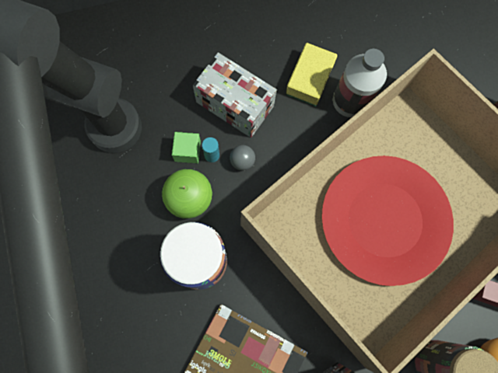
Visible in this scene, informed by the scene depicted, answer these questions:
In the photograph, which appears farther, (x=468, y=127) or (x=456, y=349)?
(x=468, y=127)

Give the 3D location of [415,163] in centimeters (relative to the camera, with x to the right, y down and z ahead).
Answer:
(29.0, -4.0, 82.2)

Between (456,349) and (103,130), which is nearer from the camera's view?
(456,349)

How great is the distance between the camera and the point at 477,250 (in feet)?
2.586

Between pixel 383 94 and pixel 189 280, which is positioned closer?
pixel 189 280

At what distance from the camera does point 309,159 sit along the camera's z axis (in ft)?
2.306

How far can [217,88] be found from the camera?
775 millimetres

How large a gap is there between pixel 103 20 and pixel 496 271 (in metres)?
0.782

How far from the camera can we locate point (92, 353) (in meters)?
0.740

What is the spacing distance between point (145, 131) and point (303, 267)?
35.8 cm

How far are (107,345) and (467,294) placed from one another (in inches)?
21.33

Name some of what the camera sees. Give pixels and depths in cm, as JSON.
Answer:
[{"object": "sponge", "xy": [310, 74], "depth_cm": 82.1}, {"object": "box", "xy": [234, 95], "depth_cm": 77.3}]

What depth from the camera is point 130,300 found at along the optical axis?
76.0cm

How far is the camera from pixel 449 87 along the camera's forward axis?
0.769 m

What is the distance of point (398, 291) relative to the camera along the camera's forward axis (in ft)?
2.524

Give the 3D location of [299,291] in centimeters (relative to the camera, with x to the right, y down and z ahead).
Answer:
(8.1, 16.8, 75.7)

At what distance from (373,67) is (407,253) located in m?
0.308

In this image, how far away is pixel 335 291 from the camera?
767 millimetres
